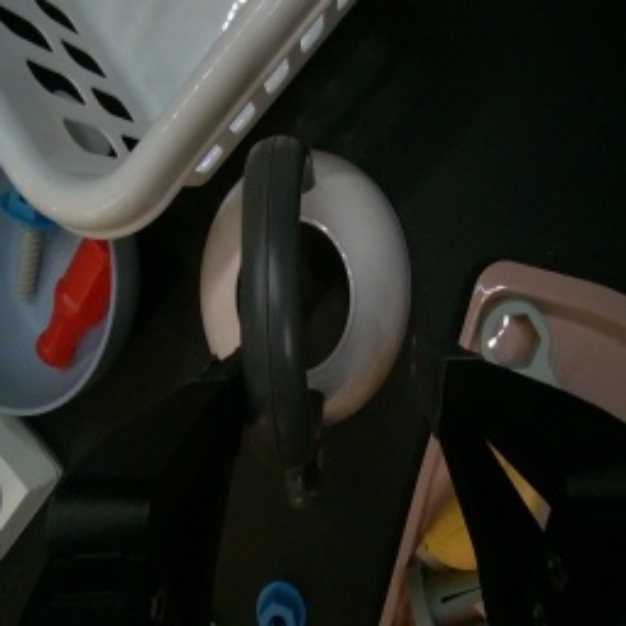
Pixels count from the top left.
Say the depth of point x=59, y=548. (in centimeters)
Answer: 7.0 cm
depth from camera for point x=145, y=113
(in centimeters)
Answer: 25.9 cm
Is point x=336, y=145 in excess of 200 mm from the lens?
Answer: yes
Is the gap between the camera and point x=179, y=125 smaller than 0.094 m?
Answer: no
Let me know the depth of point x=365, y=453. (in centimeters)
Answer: 25.9 cm
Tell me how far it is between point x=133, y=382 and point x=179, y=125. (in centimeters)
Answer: 18.0 cm
